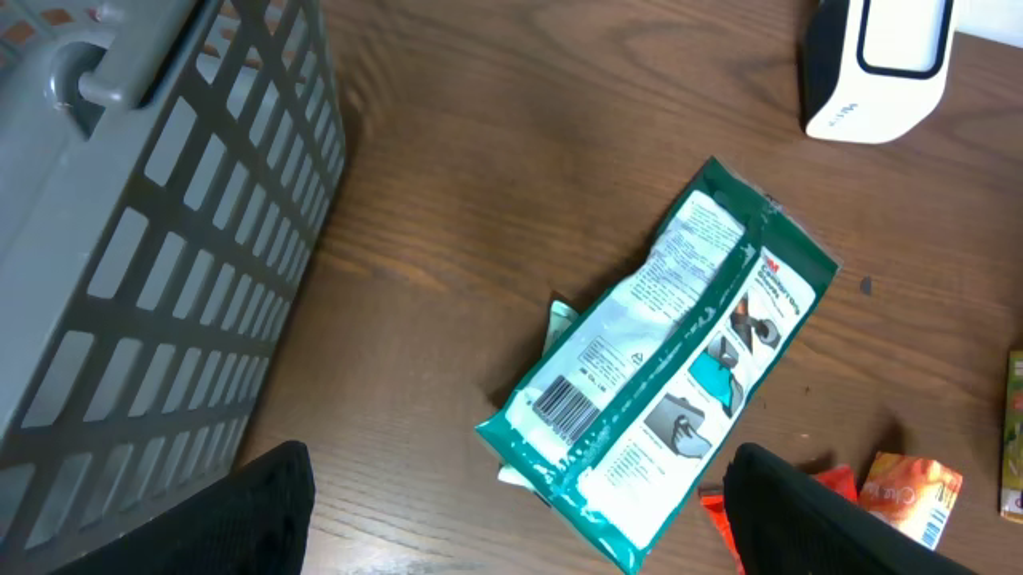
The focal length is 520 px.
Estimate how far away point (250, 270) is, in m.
0.243
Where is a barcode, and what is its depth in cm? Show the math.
Pixel: (566, 409)
Edges: (546, 392), (586, 428)
Span in the image = sqrt((586 - 546)^2 + (428 - 392)^2) = 54 px
Physical span ≈ 3.5 cm
Distance = focal length * physical span / span in the image = 520 * 3.5 / 54 = 33.7 cm
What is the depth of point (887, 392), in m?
0.414
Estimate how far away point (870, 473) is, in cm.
39.2
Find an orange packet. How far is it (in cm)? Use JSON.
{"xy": [911, 487], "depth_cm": 35.0}
